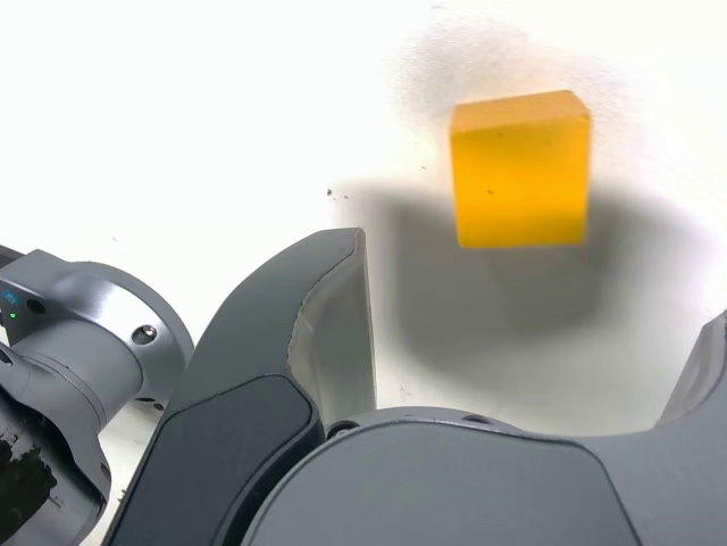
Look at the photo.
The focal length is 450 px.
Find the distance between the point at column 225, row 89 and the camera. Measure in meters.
0.185 m, roughly.

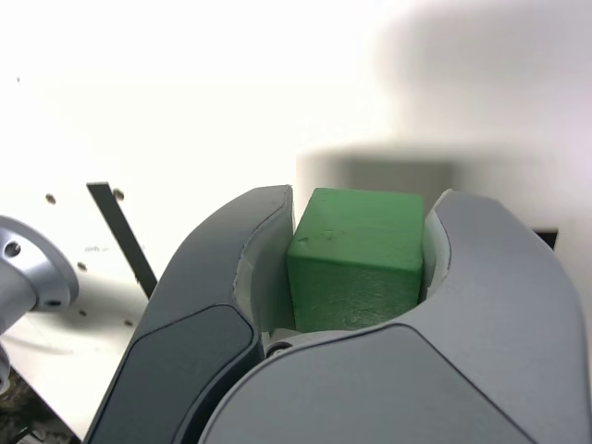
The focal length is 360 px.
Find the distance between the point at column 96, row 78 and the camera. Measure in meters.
0.203 m, roughly.

